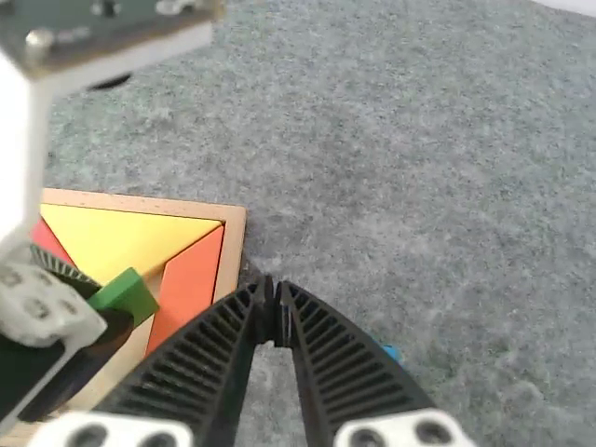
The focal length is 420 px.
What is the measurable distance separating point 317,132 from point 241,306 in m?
0.180

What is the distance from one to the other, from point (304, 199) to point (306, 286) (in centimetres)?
5.4

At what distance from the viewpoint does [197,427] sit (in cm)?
7.7

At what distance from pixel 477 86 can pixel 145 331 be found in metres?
0.273

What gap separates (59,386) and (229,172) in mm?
153

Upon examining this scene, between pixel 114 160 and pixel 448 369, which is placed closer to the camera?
pixel 448 369

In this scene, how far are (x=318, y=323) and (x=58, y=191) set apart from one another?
18.3cm

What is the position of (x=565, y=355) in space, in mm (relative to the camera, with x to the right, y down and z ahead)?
(134, 68, 218)

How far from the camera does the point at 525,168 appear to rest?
0.275 metres

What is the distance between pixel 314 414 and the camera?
85mm

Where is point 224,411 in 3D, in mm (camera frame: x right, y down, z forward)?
(-17, 39, 87)

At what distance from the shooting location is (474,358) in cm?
21.3

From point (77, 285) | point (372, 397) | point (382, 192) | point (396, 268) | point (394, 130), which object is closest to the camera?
point (372, 397)

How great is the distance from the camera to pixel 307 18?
325mm

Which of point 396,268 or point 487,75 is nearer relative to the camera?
point 396,268

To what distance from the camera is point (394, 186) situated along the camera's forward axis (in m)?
0.258

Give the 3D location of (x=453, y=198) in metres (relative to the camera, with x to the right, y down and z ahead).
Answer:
(0.090, -0.015, 0.258)

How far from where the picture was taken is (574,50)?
0.338 meters

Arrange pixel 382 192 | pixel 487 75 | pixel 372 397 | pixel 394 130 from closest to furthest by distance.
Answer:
pixel 372 397
pixel 382 192
pixel 394 130
pixel 487 75

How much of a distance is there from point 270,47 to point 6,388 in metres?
0.270

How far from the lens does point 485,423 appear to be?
19.9 cm

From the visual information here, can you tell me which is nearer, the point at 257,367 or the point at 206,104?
the point at 257,367

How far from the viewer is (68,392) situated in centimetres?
12.7
